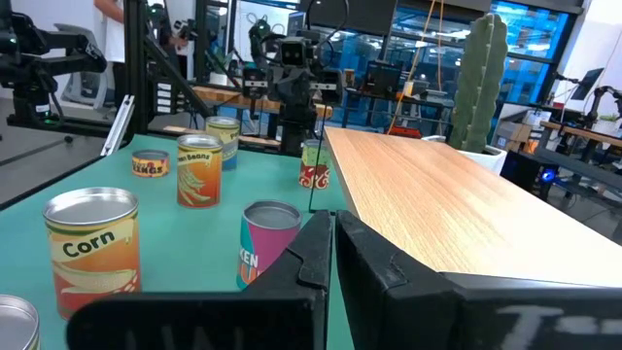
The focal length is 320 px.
Prompt: Is the bare silver lid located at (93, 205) lost if only the right half of the frame is kept?
Response: yes

Prompt: Suppose a camera move to centre the bare silver lid is too small. Which side of centre will the bare silver lid still be on, left or right?
Response: left

